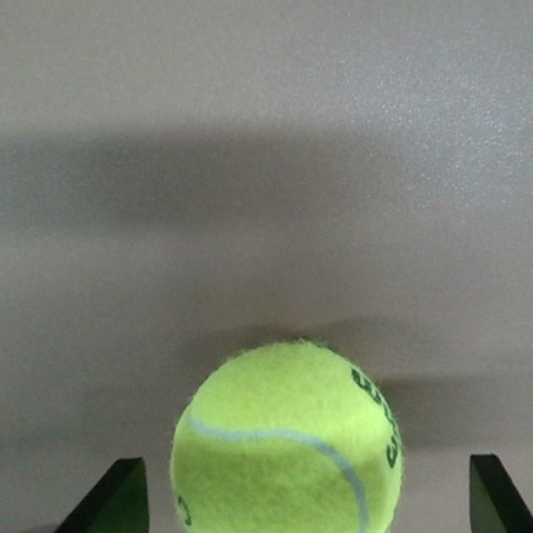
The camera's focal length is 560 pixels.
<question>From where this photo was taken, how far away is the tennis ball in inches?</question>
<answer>I'd estimate 5.4 in.</answer>
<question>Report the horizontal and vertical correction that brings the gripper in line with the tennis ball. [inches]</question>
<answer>It needs 0.2 in left and 0.5 in up.</answer>
